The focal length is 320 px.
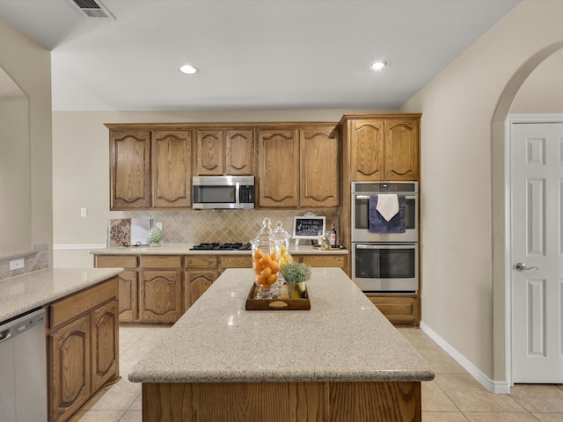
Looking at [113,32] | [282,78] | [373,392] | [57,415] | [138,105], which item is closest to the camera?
[373,392]

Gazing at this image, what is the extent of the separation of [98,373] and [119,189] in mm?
2307

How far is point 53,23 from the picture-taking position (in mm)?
2211

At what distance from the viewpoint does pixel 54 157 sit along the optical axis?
4238 mm

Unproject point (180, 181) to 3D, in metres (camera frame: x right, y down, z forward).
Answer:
(-1.24, -0.36, 3.96)

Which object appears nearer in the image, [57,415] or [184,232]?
[57,415]

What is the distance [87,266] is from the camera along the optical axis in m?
4.29

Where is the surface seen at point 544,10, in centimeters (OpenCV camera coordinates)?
(152, -115, 185)

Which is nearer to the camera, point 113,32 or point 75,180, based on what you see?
point 113,32

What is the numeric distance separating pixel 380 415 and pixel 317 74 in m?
2.87

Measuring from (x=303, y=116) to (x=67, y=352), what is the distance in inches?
138

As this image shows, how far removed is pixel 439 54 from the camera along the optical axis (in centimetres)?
273

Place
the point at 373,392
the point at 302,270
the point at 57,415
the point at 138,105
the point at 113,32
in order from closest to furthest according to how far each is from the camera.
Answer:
1. the point at 373,392
2. the point at 302,270
3. the point at 57,415
4. the point at 113,32
5. the point at 138,105

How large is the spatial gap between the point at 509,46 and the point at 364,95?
1.70 m

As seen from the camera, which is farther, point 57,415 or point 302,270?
point 57,415

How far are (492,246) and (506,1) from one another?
162cm

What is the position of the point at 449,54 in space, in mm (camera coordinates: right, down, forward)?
(1431, -1333, 2730)

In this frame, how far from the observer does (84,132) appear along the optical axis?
4270 mm

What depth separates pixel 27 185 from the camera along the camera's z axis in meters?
2.38

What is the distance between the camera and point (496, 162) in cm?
232

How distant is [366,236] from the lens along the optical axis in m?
3.57

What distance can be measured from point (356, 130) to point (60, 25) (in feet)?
9.09

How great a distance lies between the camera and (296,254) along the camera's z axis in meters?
3.65
